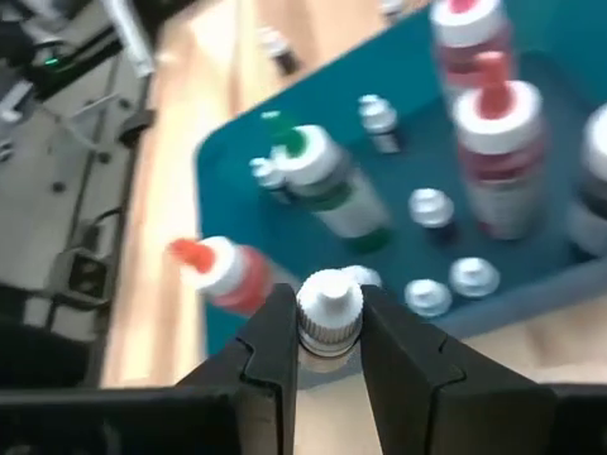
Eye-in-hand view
Looking at the small bottle seen at (329, 310) and the spot at pixel (62, 430), the one further back is the small bottle seen at (329, 310).
Along the camera's viewing axis, the spot at pixel (232, 431) is 4 cm out.
The spot at pixel (434, 96) lies at roughly 30 cm from the camera.
Taking the spot at pixel (527, 368) as the reference, the spot at pixel (443, 177) is farther away by 6 cm.
The straight-line distance between the spot at pixel (294, 274) and the small bottle seen at (329, 310) is 20 cm.
The estimated depth of the spot at pixel (294, 274) from the camera is 29 cm.
